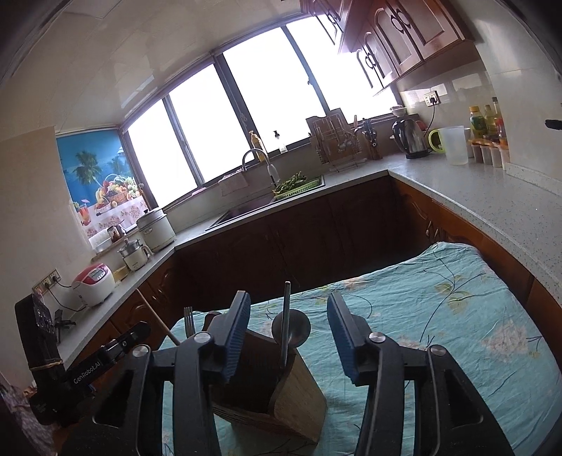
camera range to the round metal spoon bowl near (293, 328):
165 millimeters
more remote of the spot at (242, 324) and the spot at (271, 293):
The spot at (271, 293)
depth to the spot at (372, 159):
1222 millimeters
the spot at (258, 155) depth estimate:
1427 millimeters
